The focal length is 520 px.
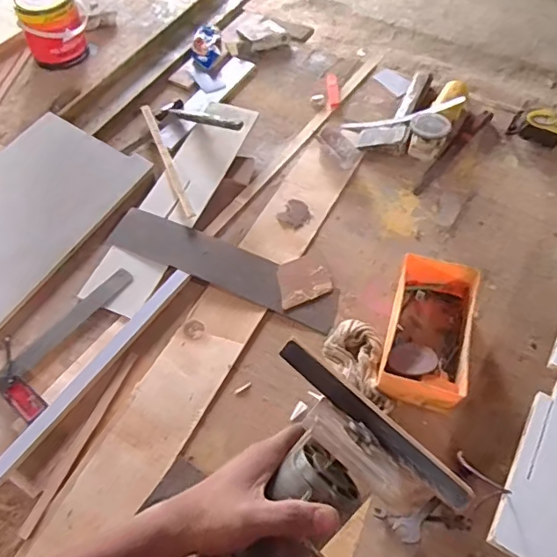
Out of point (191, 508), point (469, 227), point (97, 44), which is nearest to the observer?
point (191, 508)

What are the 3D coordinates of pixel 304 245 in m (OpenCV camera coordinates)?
(0.048, -0.064, 1.020)

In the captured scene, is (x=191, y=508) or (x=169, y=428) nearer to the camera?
(x=191, y=508)

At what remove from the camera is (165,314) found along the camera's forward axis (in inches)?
36.46

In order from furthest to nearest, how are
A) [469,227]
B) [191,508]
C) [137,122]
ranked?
[137,122]
[469,227]
[191,508]

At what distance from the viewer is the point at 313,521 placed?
39.7 cm

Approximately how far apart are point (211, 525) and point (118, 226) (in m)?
0.747

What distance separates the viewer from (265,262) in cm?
98.8

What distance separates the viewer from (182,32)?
1354mm

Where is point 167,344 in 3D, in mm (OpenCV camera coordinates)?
(-195, 115, 898)

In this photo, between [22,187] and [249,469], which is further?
[22,187]

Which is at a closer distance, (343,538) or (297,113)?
(343,538)

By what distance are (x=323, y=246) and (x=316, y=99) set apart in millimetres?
446

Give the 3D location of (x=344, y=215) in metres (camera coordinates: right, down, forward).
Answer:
(0.132, -0.128, 1.072)

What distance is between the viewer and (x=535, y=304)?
3.145ft

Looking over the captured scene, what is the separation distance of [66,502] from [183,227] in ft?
1.709

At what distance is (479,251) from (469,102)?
0.414 metres

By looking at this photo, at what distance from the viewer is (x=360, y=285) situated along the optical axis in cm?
97.9

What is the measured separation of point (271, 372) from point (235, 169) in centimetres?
45.7

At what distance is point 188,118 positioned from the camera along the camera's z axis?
1.194 metres

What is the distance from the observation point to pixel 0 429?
811 millimetres

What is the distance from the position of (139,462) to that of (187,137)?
0.700 m

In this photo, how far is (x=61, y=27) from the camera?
1.300 meters
